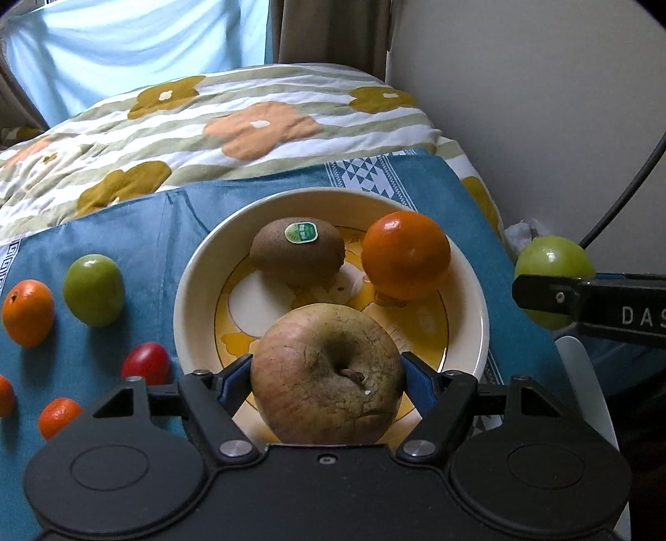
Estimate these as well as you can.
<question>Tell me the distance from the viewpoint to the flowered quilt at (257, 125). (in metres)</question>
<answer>~0.684 metres</answer>
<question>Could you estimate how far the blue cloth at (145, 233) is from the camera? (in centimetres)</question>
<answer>~24.6 centimetres</answer>
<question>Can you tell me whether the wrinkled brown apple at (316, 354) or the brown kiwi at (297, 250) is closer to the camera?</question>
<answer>the wrinkled brown apple</answer>
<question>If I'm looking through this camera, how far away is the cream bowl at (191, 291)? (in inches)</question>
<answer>~7.2 inches</answer>
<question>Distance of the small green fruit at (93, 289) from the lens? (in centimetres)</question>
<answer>~17.0 centimetres</answer>
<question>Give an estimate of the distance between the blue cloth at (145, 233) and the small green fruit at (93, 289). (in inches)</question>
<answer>~3.6 inches</answer>
